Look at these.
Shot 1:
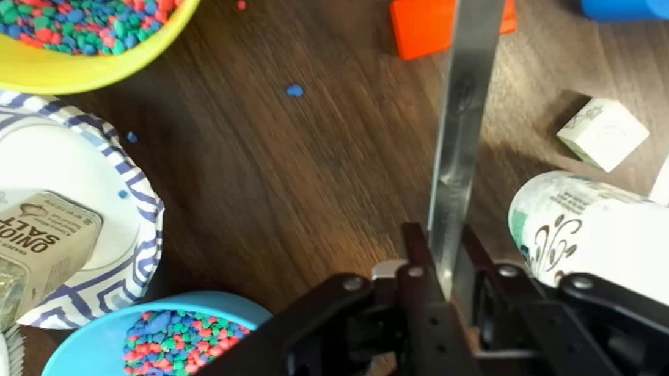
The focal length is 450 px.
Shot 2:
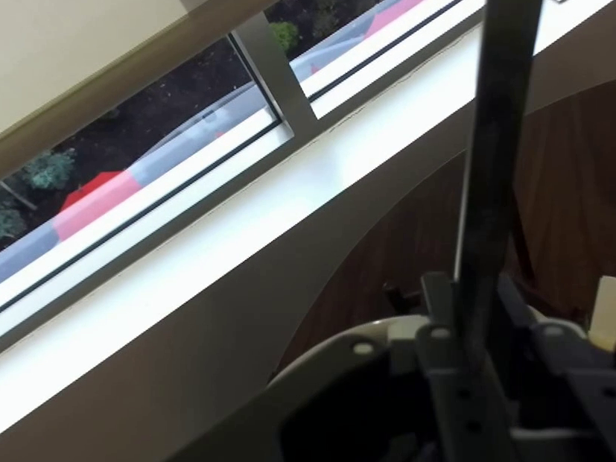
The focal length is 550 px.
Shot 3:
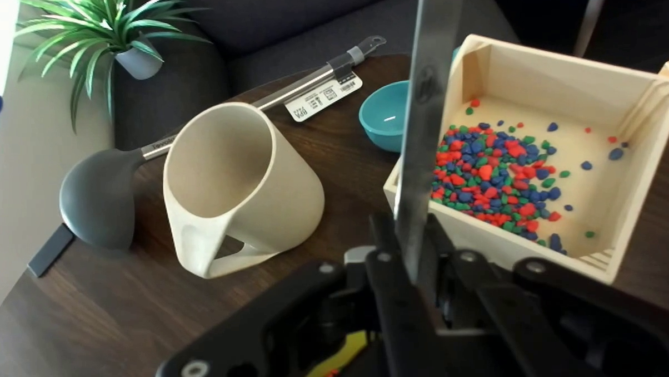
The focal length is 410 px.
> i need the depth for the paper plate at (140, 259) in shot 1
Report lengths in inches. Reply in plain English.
In camera coordinates, the paper plate at (140, 259) in shot 1 has a depth of 10.7 inches.
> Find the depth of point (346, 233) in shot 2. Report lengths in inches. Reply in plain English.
From where the picture was taken, point (346, 233) in shot 2 is about 33.7 inches away.
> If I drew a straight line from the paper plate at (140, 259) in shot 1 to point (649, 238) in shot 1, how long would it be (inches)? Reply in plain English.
The straight-line distance between the paper plate at (140, 259) in shot 1 and point (649, 238) in shot 1 is 10.2 inches.
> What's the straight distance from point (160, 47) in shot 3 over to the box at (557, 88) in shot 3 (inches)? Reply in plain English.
The distance from point (160, 47) in shot 3 to the box at (557, 88) in shot 3 is 44.0 inches.
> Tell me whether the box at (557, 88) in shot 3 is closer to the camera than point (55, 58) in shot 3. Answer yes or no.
Yes.
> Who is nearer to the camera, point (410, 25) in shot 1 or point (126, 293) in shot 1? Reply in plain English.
Between point (410, 25) in shot 1 and point (126, 293) in shot 1, the one more in the foreground is point (410, 25) in shot 1.
